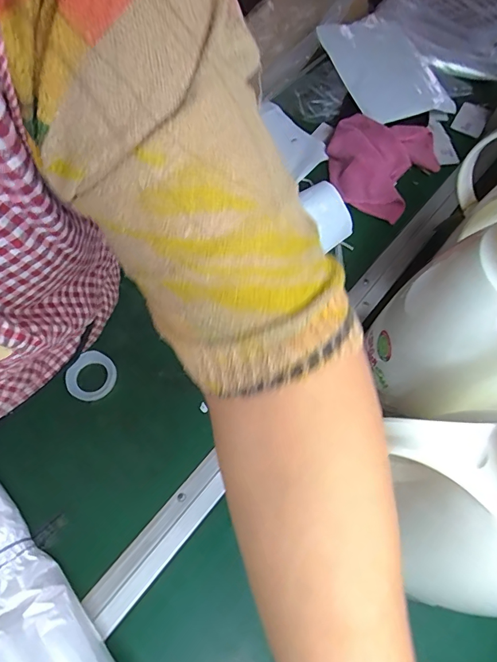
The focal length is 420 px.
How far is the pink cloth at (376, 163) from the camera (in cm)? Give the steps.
Endpoints: (328, 169), (440, 169)
Actual size ≈ 17.0 cm
Size in pixels = 440 - 328 = 112 px
Depth = focal length × actual size / size in pixels = 420 × 17.0 / 112 = 63.8 cm
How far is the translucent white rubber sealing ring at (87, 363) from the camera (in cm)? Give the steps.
Endpoints: (64, 377), (117, 377)
Actual size ≈ 6.3 cm
Size in pixels = 117 - 64 = 53 px
Depth = focal length × actual size / size in pixels = 420 × 6.3 / 53 = 49.9 cm
